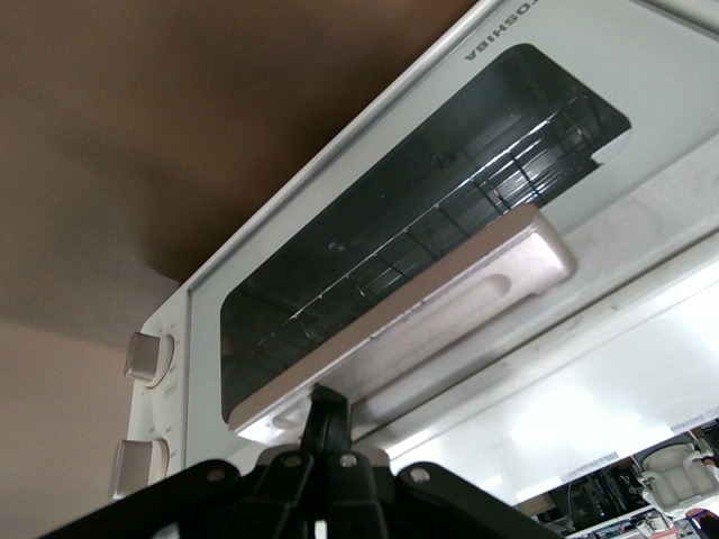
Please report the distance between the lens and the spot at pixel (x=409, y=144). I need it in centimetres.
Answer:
Roughly 22.4 cm.
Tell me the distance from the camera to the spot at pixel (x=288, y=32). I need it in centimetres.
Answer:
Roughly 23.9 cm.
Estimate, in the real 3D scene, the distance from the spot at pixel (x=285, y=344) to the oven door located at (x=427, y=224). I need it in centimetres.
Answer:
Roughly 9.8 cm.
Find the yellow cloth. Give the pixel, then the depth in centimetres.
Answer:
I can't answer that: there isn't a yellow cloth in the photo.
